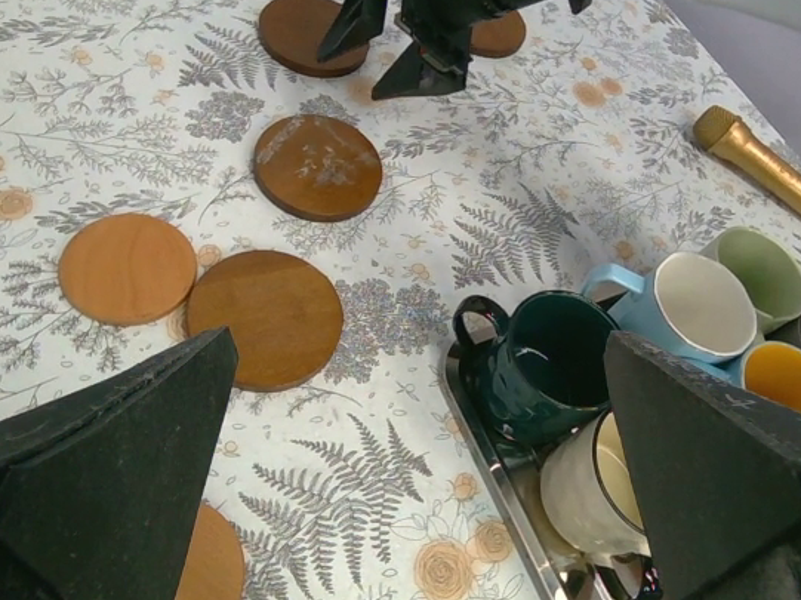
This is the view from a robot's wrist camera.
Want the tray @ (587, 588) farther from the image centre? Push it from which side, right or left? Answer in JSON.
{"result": "left"}

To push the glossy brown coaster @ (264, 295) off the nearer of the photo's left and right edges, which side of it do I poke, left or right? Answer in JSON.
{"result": "right"}

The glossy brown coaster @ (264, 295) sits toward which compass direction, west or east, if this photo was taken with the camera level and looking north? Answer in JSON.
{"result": "west"}

